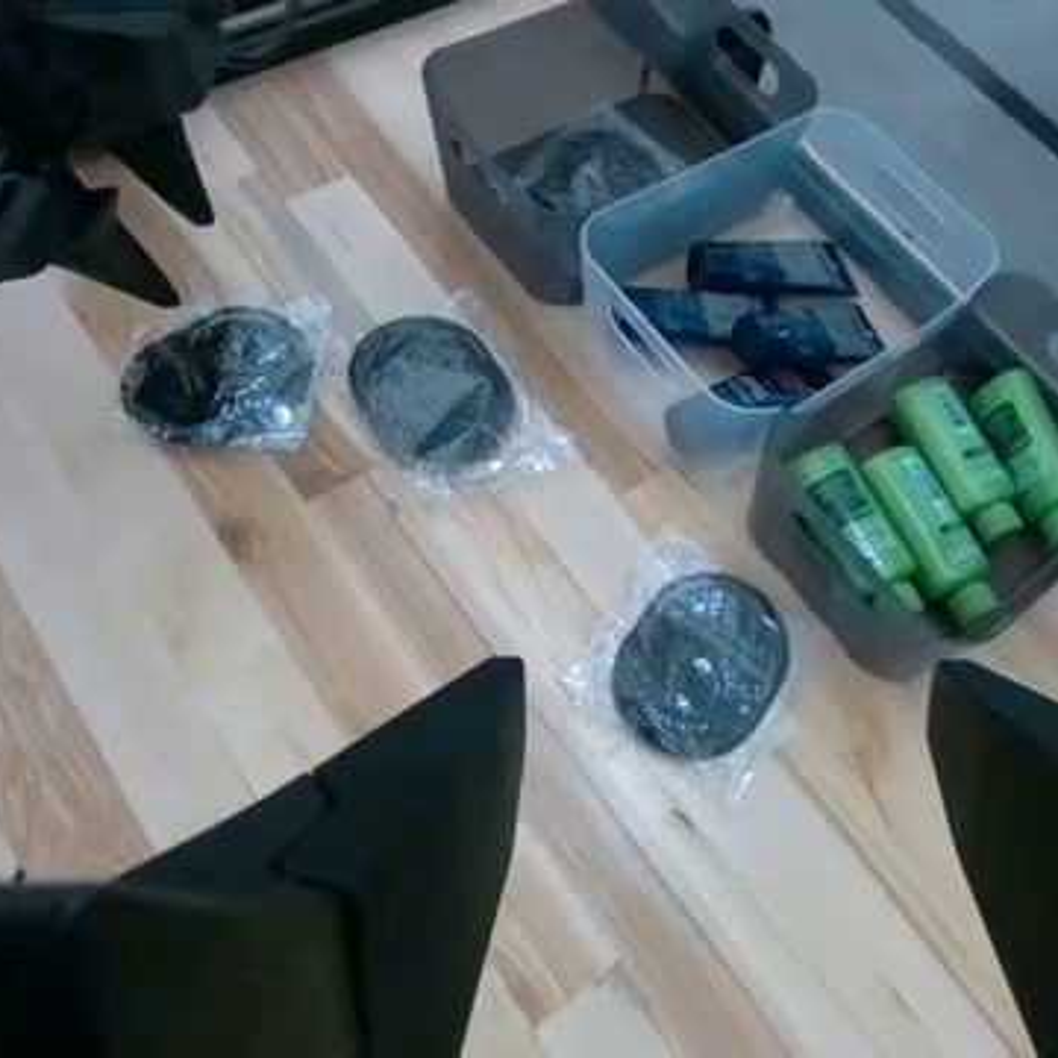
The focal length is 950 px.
Q1. Edge to edge, how wide is the round dark grey crinkly packet at 216,380 (cm)? Round it.
A1. 10cm

